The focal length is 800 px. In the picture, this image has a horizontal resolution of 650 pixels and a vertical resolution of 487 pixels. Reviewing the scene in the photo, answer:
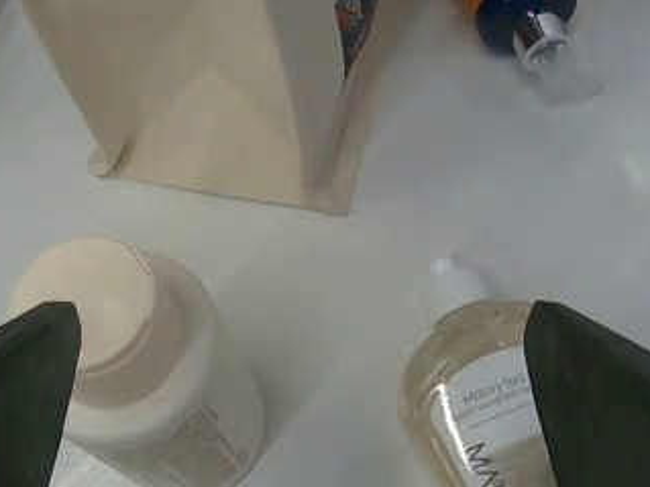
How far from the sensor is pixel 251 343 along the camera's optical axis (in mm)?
394

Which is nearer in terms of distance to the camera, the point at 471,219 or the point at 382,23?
the point at 471,219

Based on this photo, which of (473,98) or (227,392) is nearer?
(227,392)

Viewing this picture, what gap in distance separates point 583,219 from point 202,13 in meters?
0.215

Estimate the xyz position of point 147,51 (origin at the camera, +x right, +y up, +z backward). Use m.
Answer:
(-0.085, 0.092, -0.380)

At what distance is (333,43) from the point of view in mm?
362

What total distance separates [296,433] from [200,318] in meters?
0.124

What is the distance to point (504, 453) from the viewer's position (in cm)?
31.5

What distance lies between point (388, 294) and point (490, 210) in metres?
0.071

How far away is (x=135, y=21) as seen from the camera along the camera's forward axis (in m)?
0.358

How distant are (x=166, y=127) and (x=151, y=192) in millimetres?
39

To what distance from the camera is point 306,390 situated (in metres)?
0.381

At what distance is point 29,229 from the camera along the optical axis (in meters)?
0.433

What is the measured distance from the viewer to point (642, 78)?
0.446 m

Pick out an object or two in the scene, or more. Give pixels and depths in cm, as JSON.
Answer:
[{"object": "short beige bottle", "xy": [137, 373], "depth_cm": 25.0}]

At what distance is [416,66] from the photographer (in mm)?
461

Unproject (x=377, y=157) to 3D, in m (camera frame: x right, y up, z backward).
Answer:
(0.029, 0.047, -0.436)

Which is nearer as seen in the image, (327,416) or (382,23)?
(327,416)
